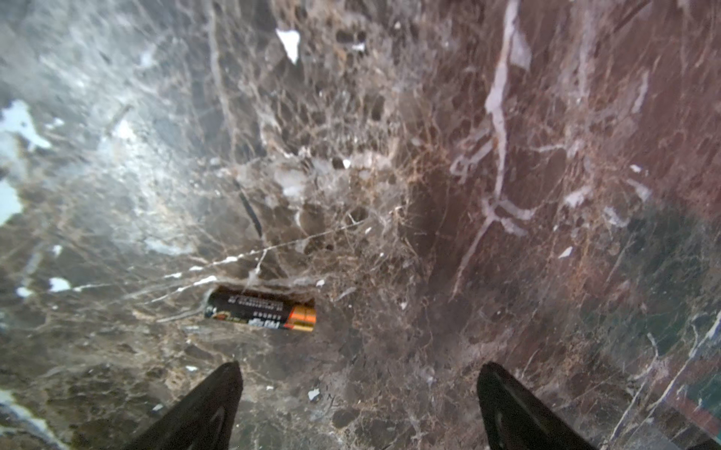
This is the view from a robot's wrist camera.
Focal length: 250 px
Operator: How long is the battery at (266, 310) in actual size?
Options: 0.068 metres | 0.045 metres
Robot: 0.045 metres
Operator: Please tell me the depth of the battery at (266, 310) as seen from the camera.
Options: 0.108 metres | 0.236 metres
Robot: 0.108 metres
